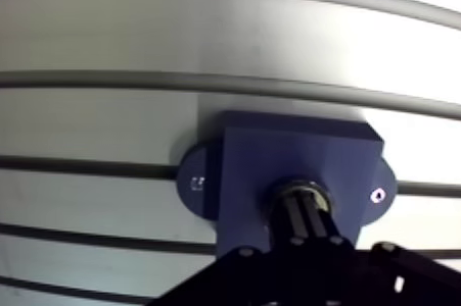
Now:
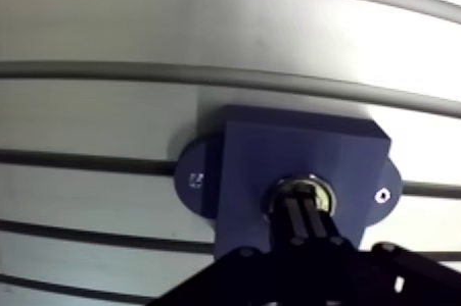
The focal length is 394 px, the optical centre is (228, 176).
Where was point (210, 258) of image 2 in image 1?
[211, 259]
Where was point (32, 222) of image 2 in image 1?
[39, 226]
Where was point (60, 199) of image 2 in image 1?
[66, 203]
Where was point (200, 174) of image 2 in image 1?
[201, 178]
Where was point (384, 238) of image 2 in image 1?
[383, 237]
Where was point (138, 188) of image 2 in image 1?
[141, 191]
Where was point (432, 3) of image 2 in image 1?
[423, 8]
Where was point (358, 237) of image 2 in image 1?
[355, 236]
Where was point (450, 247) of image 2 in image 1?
[446, 245]
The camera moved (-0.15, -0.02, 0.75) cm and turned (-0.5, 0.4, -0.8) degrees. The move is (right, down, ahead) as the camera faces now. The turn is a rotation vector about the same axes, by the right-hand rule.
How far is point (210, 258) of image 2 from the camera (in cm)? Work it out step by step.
Same point in image 1: (211, 259)
Lens distortion: small
Corrected for the turn = (211, 259) rotated by (0.5, -0.4, 0.8) degrees = (207, 255)
Parallax in x = 207 − 210 = -3 px, too small to triangulate
Depth ≈ 22.8 cm
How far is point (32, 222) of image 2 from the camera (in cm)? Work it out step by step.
Same point in image 1: (39, 226)
Lens distortion: too large to triangulate
Depth ≈ 21.6 cm
